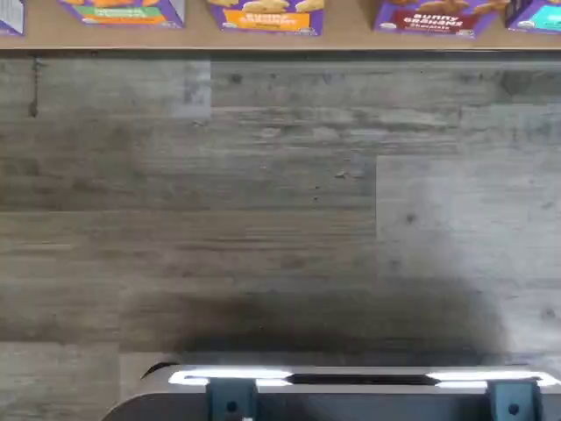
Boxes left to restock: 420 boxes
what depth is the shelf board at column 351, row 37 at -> The shelf board at column 351, row 37 sits about 718 millimeters away.
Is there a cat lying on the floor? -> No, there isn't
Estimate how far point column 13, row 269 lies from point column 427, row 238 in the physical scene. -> Roughly 620 millimeters.
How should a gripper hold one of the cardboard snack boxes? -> Gently, without crushing its sides
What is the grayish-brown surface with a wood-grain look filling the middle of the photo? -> The floor
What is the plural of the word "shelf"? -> Shelves
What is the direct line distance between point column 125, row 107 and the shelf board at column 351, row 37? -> It comes to 345 millimeters.
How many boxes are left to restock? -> There are 420 boxes left to restock.
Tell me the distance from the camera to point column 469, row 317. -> It's 785 millimeters away.
